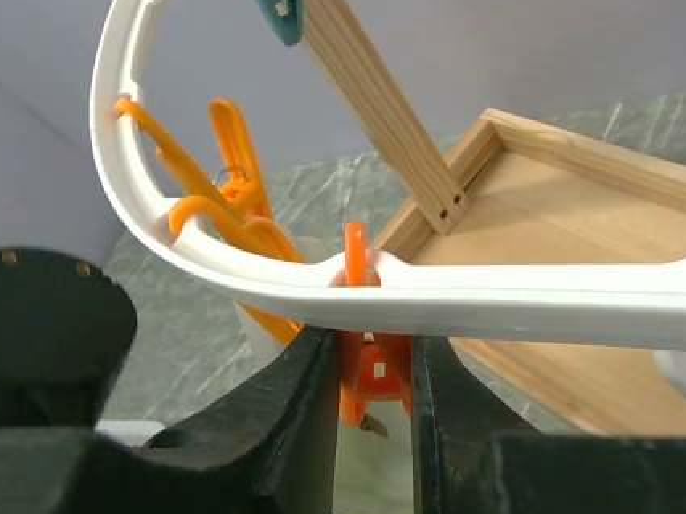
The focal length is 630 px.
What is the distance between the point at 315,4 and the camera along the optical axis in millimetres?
482

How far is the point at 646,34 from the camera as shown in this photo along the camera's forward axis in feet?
1.894

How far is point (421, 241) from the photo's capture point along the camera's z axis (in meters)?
0.674

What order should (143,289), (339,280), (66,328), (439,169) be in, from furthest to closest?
(143,289) → (439,169) → (66,328) → (339,280)

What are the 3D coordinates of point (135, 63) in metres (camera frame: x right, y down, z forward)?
(-0.065, -0.062, 0.205)

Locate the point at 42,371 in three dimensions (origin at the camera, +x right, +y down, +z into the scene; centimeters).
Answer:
(-8.7, 3.3, 19.1)

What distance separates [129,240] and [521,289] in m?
1.006

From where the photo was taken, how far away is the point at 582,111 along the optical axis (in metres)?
0.671

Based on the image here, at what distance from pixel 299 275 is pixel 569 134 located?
544 mm

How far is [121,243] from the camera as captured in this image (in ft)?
3.412

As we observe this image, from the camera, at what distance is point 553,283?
91mm

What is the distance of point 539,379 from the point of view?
1.580 ft

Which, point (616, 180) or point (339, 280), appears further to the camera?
point (616, 180)

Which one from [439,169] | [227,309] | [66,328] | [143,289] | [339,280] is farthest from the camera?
[143,289]

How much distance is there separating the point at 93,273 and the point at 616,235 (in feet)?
1.576

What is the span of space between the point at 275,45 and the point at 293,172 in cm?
20.9

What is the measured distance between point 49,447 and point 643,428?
0.500 m

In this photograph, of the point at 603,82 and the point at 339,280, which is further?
the point at 603,82

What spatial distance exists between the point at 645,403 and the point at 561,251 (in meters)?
0.166

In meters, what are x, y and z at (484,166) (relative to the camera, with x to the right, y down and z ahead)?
(0.156, -0.100, 0.684)

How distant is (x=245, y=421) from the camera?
3.30 inches

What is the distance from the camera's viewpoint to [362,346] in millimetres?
123
